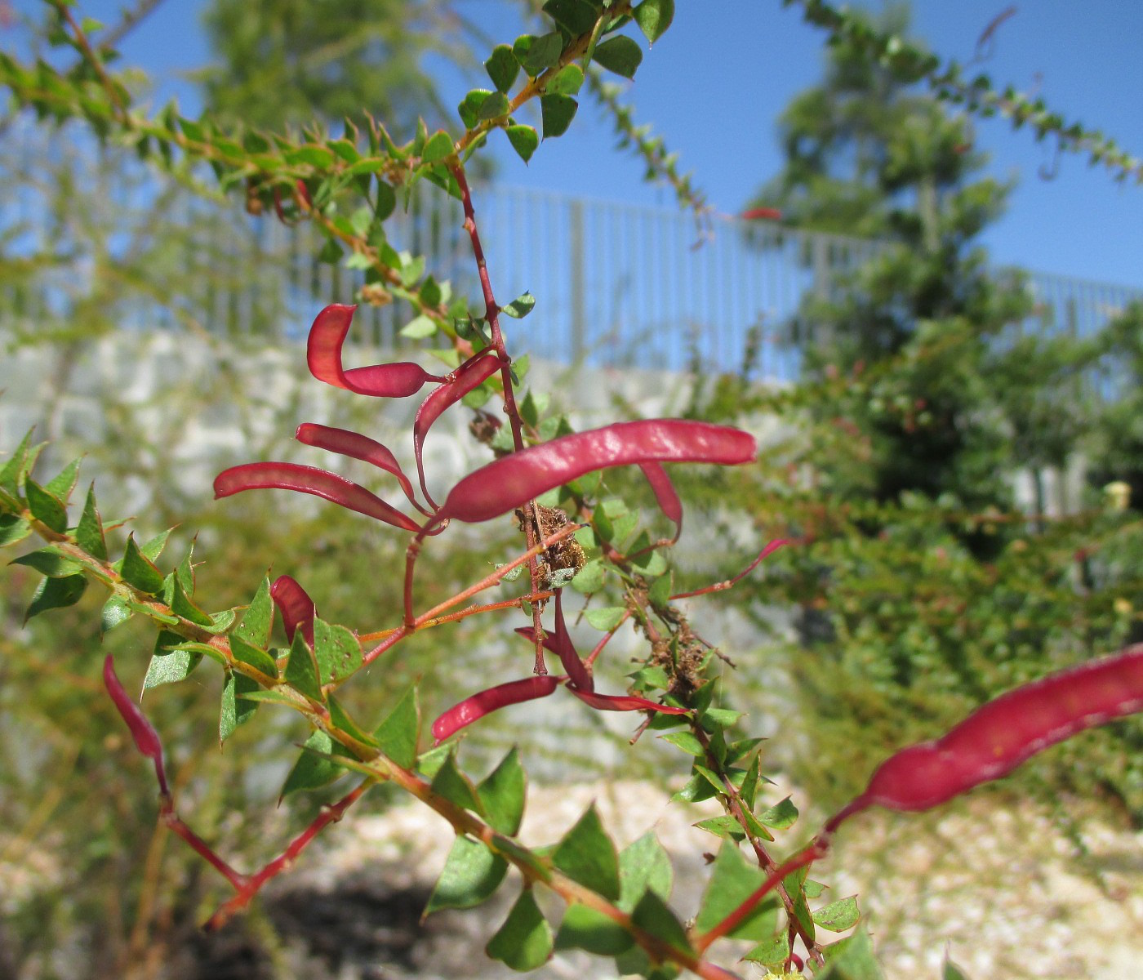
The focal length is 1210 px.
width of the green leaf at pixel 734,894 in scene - 0.3 in
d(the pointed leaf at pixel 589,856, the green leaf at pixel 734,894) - 0.7 in
